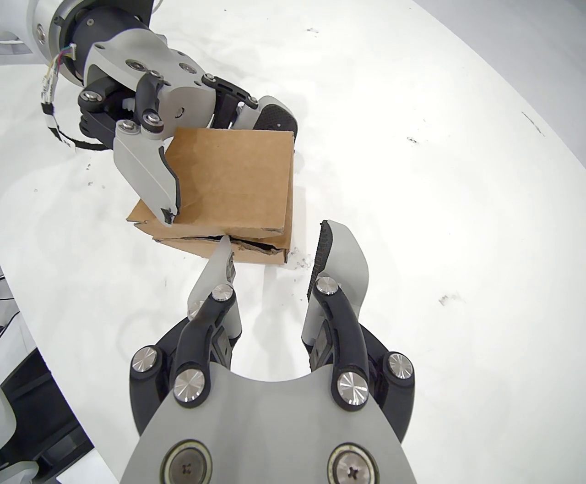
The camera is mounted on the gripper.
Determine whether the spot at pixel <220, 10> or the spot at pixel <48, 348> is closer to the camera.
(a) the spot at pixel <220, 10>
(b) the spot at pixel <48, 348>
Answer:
(b) the spot at pixel <48, 348>
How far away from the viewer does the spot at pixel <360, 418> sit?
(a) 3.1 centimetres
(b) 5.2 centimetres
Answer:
(b) 5.2 centimetres
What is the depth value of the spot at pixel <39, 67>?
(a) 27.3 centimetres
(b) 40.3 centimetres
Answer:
(a) 27.3 centimetres
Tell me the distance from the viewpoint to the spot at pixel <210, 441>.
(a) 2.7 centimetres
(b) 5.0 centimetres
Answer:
(b) 5.0 centimetres
